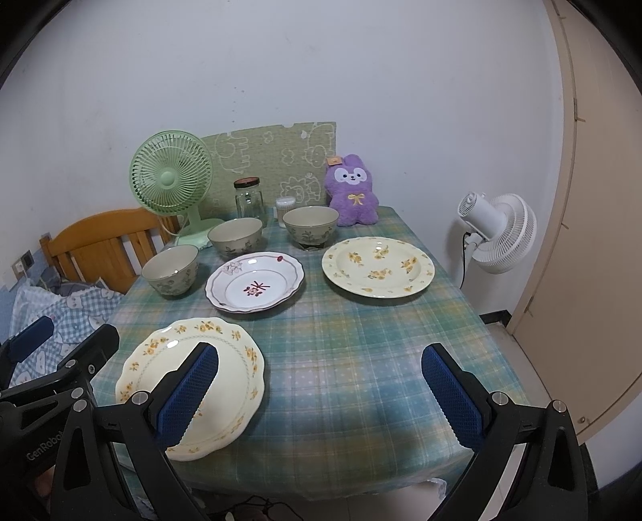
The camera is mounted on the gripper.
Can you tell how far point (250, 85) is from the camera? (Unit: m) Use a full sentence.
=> Point (250, 85) has a depth from the camera of 0.536 m.
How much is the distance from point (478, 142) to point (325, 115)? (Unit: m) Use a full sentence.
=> In the real scene, point (478, 142) and point (325, 115) are separated by 0.545 m, point to point.
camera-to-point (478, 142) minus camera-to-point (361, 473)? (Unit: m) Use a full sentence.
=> From the viewpoint, point (478, 142) is farther than point (361, 473) by approximately 0.465 m.
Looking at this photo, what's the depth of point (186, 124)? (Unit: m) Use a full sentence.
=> Seen from the camera, point (186, 124) lies at a depth of 0.575 m.
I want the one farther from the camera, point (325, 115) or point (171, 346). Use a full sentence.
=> Looking at point (325, 115) and point (171, 346), the one further back is point (325, 115).
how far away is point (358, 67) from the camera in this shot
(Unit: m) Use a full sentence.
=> The depth of point (358, 67) is 0.522 m.
